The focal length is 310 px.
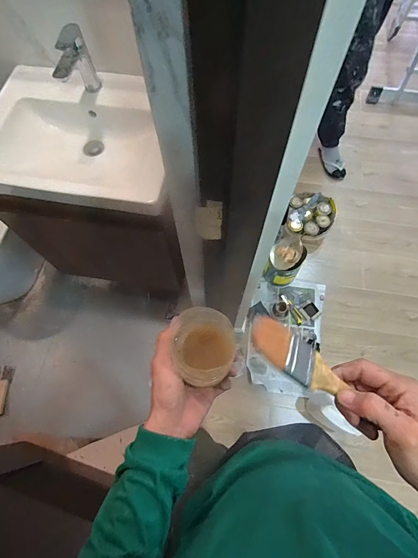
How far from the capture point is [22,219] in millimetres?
1107

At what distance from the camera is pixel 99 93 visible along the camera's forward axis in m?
0.932

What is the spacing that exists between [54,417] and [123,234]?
91.1cm

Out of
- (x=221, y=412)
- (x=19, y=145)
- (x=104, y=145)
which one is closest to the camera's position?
(x=19, y=145)

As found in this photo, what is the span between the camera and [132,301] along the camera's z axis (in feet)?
5.230

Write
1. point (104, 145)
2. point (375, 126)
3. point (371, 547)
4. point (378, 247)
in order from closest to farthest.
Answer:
point (371, 547)
point (104, 145)
point (378, 247)
point (375, 126)

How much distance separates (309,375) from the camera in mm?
291

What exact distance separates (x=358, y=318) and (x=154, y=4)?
155.9 centimetres

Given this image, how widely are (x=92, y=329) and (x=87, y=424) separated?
17.32 inches

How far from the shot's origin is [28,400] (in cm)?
147.4

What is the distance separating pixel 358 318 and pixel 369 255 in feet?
1.265

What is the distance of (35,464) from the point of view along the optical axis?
3.238ft

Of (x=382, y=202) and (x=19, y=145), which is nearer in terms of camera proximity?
(x=19, y=145)

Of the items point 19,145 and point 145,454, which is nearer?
point 145,454

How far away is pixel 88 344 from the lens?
1.554m

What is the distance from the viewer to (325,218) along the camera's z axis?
166.9 cm

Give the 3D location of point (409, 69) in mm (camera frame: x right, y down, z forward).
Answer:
(1263, -1320, 1949)

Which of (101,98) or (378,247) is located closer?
(101,98)

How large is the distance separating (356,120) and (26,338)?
2430mm

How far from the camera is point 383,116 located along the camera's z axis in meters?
2.117

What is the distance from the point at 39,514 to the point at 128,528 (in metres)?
0.830

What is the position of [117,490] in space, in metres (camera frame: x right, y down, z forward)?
(-0.099, 0.230, 0.336)

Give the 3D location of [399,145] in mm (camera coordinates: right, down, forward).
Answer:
(1203, -846, 1956)
